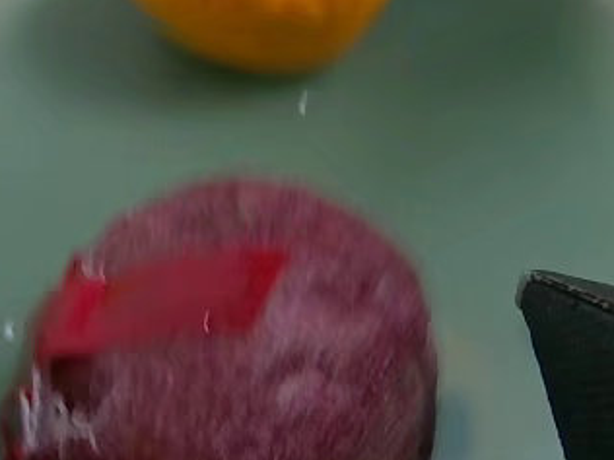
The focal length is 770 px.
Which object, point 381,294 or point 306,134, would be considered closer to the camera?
point 381,294

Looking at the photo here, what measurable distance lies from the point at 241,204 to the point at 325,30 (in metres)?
0.082

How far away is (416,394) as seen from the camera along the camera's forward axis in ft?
0.332

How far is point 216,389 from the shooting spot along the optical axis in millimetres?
84

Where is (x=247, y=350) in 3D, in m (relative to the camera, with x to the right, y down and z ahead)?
(-0.007, 0.014, 0.087)

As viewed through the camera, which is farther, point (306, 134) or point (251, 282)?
point (306, 134)

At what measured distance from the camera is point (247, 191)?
0.357 feet

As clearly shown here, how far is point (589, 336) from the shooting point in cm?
9.1

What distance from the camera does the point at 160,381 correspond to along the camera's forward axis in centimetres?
8.3

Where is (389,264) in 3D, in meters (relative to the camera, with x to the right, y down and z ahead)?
(0.011, 0.005, 0.105)

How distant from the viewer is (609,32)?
218 millimetres

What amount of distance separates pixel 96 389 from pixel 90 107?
0.116 m

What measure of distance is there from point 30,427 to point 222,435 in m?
0.022

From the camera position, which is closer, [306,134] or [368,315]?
[368,315]

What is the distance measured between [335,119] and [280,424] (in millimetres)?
111

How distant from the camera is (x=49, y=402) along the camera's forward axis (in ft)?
0.272

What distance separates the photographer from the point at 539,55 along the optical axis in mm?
209

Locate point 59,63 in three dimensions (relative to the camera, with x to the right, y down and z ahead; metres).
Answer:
(-0.064, -0.044, 0.193)

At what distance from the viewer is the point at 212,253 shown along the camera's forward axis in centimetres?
9.7

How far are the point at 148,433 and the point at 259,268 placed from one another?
24 mm
